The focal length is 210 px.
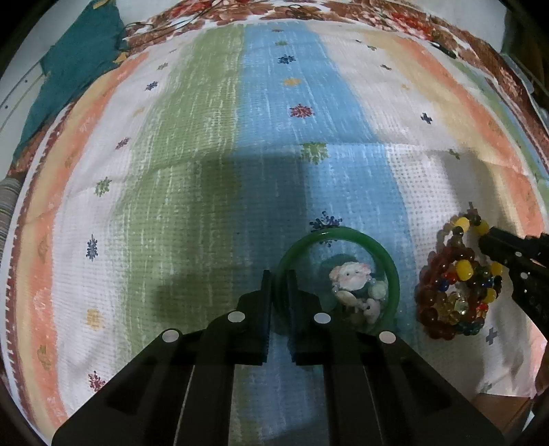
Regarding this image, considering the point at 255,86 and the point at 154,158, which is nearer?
the point at 154,158

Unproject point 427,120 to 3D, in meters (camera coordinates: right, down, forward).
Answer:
(0.160, -0.114, 0.164)

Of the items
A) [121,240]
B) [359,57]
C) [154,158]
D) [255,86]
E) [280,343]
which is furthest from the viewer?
[359,57]

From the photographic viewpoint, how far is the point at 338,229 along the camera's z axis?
0.12 meters

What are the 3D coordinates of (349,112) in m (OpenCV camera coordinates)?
(0.065, -0.105, 0.166)

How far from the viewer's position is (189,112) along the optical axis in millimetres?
175

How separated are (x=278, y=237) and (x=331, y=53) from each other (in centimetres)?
27.3

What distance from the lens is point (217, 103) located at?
178 millimetres

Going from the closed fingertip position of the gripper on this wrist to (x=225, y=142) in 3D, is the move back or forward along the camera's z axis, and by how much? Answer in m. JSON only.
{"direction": "forward", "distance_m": 0.026}

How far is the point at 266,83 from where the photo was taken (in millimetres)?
187

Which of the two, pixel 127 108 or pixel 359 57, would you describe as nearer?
pixel 127 108

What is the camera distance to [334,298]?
0.377ft

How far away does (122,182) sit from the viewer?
14.7 centimetres

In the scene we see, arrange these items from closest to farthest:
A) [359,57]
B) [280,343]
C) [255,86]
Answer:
[280,343], [255,86], [359,57]

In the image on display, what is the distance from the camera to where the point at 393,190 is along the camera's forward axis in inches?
5.31

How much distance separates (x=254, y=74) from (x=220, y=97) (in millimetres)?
55

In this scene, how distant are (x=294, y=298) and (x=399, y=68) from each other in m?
0.34

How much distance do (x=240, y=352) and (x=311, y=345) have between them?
2.5cm

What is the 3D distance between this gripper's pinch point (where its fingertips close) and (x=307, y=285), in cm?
2.1

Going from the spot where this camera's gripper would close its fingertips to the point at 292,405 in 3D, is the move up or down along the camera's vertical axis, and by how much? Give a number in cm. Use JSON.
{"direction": "down", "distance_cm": 7.1}

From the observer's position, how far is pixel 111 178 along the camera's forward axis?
14.9 cm

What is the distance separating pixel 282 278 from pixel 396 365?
77mm

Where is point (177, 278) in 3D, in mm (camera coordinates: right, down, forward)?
(-63, 33, 119)

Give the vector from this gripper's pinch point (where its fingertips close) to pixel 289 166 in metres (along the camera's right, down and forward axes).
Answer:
(0.008, -0.077, 0.015)

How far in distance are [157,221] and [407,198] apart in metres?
0.18

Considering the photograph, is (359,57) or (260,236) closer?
(260,236)

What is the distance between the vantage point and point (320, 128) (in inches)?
6.26
